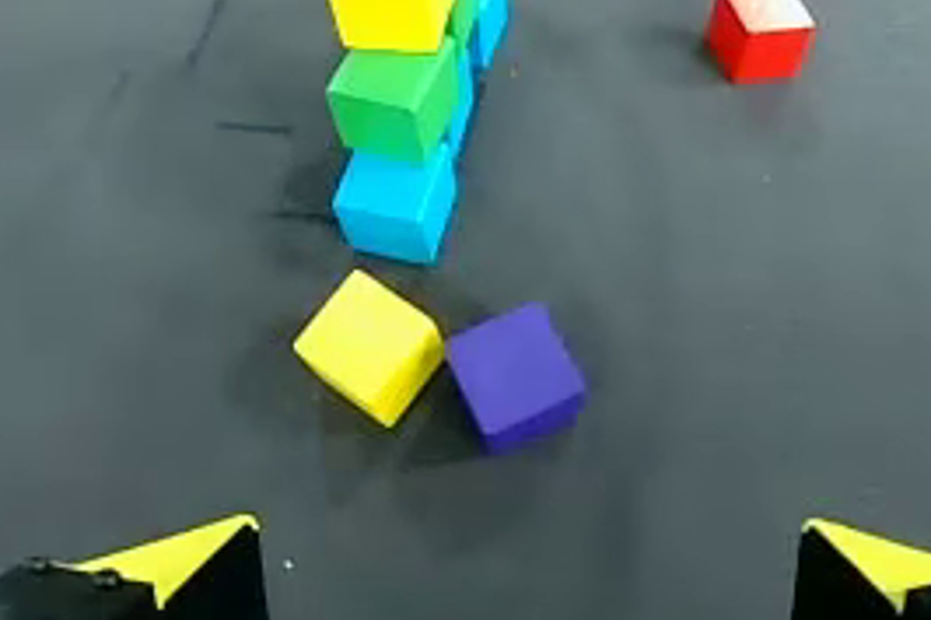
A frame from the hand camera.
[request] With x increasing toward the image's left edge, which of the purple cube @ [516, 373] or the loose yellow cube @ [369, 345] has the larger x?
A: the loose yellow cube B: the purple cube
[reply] A
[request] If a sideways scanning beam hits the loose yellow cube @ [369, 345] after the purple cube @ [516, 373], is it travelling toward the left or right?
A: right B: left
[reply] B
